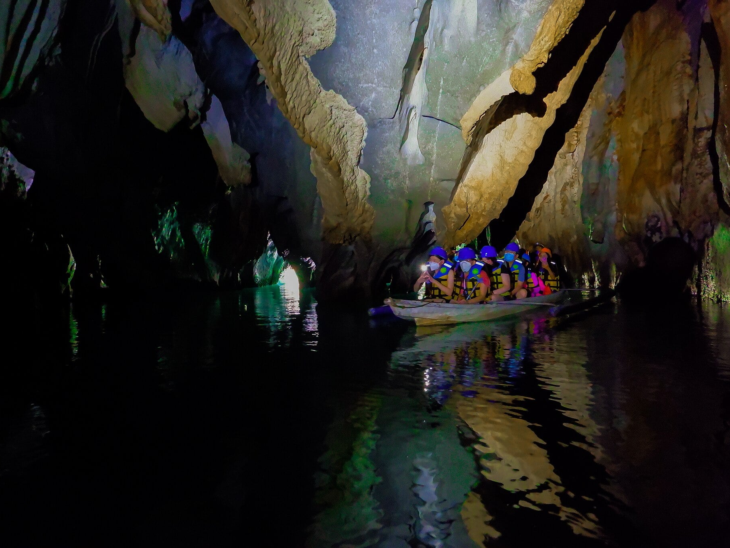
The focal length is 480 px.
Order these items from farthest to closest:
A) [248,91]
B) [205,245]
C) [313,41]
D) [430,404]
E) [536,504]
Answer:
[205,245] > [248,91] > [313,41] > [430,404] > [536,504]

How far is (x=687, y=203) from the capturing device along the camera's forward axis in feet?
35.5

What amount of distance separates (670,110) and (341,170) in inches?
286

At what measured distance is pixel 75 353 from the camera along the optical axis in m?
5.66

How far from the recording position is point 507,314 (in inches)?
306

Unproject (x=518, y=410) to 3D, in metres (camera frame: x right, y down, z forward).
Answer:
(1.05, 0.93, 3.32)

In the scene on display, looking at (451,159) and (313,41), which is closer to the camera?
(313,41)

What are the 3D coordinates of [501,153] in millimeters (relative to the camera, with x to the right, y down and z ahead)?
(3325, -2928, 11783)

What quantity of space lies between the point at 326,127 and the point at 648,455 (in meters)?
8.50

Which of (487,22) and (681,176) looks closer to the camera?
(487,22)

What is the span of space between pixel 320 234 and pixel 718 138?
9.00 m

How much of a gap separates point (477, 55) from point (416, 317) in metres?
5.48

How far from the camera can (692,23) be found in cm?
978

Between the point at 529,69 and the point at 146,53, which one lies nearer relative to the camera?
the point at 529,69

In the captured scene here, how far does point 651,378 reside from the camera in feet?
13.5

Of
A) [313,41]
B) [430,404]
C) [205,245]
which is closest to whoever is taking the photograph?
[430,404]

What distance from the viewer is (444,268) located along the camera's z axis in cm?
819

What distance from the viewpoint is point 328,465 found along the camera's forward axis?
2494 mm

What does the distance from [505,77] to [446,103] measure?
1239 millimetres

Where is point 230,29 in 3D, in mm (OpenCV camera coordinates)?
(-3363, -6120, 11896)

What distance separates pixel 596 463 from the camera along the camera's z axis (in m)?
2.49

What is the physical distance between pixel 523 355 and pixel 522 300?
300cm

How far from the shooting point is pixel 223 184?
17260mm
